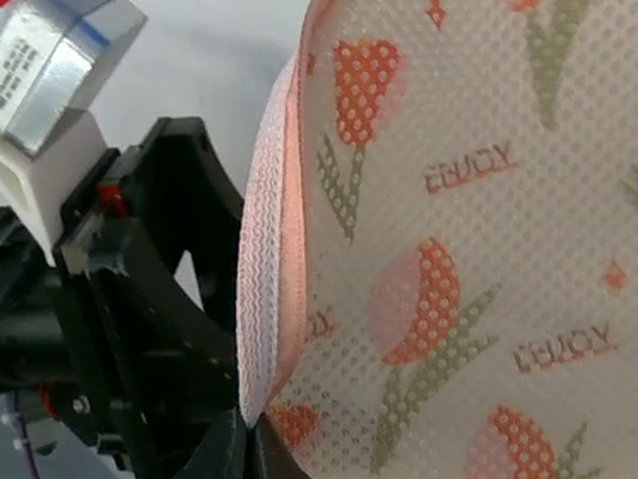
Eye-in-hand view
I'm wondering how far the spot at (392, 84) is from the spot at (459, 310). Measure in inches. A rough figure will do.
2
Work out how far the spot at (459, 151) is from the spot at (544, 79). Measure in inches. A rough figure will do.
1
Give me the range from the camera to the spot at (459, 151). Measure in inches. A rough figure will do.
7
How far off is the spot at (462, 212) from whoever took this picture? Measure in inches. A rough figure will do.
7
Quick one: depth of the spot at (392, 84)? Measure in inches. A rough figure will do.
7
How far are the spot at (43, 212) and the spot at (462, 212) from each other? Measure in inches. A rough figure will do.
4
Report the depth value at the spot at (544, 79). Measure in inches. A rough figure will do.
7
